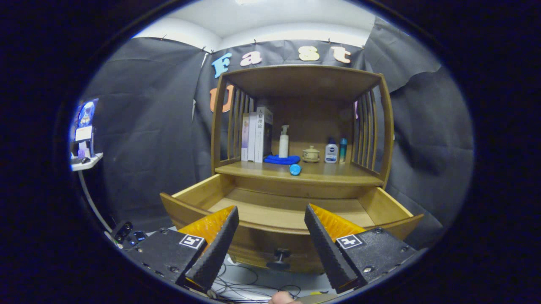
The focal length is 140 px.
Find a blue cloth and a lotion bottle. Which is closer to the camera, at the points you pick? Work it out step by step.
Blue cloth: at (282, 161), depth ≈ 56.8 cm
Lotion bottle: at (284, 137), depth ≈ 65.4 cm
Compare the depths: 56.8 < 65.4
Closer to the camera: blue cloth
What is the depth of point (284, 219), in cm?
33.3
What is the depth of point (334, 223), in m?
0.097
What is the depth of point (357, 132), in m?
0.555
